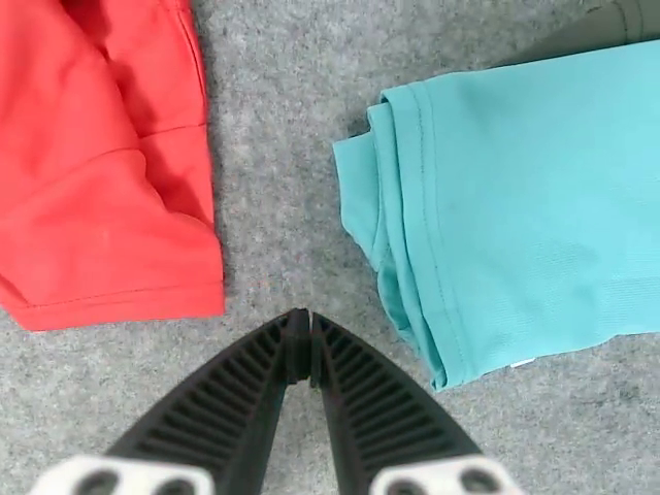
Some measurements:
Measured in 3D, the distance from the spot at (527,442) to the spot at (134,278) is 0.253 metres.
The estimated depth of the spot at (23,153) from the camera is 0.224 metres.
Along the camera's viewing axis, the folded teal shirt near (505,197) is 0.223 metres out.
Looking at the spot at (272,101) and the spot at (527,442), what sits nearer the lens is the spot at (272,101).
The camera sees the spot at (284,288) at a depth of 0.260 metres.
